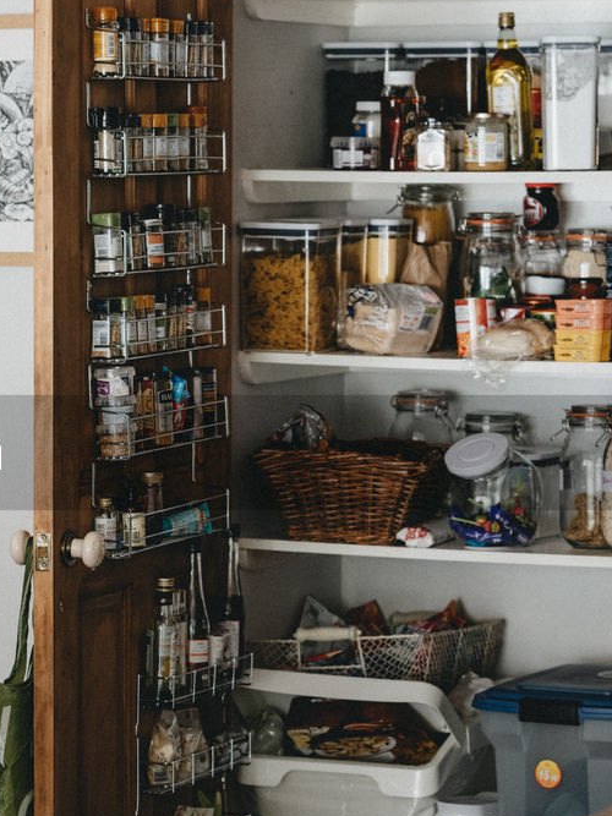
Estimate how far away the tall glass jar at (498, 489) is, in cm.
392.6
